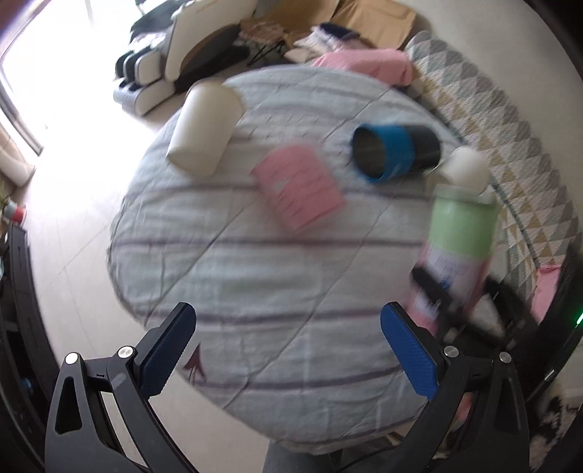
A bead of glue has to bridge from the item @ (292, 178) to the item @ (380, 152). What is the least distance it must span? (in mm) About 67 millimeters
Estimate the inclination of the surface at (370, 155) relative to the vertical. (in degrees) About 23°
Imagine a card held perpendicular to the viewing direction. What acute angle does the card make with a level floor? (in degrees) About 22°
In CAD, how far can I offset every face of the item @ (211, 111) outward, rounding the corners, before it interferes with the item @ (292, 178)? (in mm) About 46 millimeters
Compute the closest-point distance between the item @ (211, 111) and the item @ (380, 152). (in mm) About 125 millimeters
